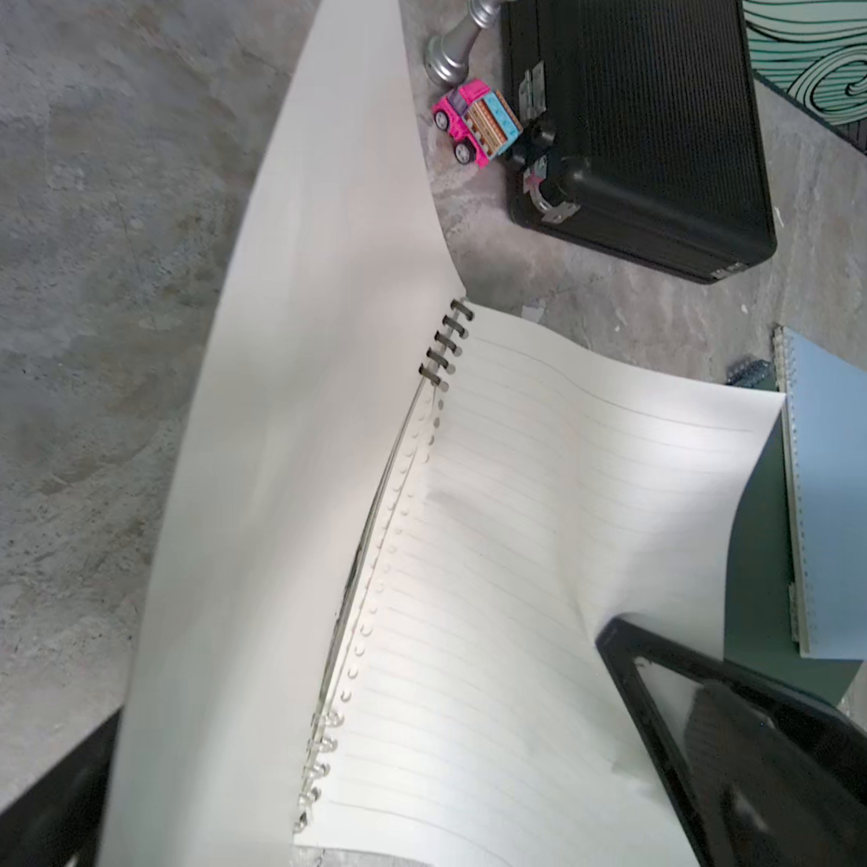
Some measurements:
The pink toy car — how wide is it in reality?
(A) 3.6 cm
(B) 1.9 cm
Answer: (A)
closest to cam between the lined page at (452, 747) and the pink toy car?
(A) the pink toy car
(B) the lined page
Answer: (B)
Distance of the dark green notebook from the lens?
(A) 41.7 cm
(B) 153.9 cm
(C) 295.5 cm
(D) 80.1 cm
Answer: (A)
